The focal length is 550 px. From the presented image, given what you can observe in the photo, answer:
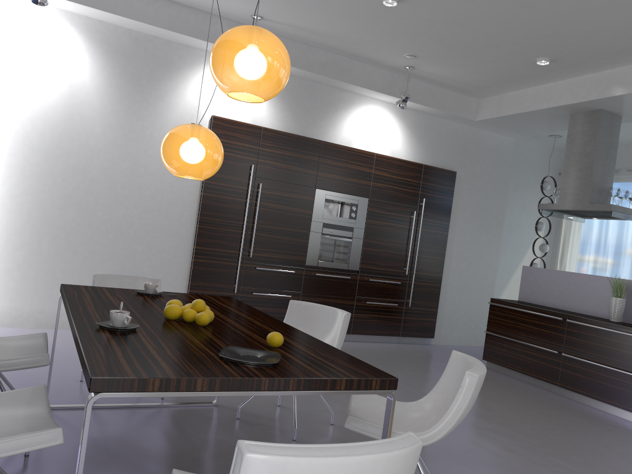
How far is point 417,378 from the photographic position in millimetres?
5641

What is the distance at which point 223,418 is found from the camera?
12.0 feet

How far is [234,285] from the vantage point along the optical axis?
6383 millimetres

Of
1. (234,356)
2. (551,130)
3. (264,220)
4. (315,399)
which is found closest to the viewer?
(234,356)

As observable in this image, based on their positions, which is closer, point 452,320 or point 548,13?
point 548,13

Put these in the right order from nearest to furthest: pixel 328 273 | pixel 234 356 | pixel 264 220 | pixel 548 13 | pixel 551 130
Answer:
pixel 234 356 → pixel 548 13 → pixel 264 220 → pixel 328 273 → pixel 551 130

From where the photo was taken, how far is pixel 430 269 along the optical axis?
769 cm

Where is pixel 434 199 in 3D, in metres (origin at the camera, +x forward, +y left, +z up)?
(7.65, -1.66, 0.53)

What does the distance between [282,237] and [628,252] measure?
5.82 metres

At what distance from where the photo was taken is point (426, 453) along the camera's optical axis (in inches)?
139

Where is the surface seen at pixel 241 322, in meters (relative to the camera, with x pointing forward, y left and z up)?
(2.92, 0.40, -0.46)

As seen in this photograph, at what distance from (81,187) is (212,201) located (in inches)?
53.6

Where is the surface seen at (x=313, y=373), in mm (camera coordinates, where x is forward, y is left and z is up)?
(2026, 10, -506)

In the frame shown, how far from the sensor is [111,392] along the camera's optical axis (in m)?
1.65

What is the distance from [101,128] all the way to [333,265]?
3141 millimetres

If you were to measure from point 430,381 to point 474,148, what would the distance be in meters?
3.86

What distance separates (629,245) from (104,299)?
8432mm

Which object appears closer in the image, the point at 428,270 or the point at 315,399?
the point at 315,399

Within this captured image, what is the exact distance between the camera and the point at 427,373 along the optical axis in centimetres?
594

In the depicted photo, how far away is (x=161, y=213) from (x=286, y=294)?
1.77 meters

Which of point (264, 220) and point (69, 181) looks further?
point (264, 220)

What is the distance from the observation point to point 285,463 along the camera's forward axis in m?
1.20

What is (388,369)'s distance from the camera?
586 cm
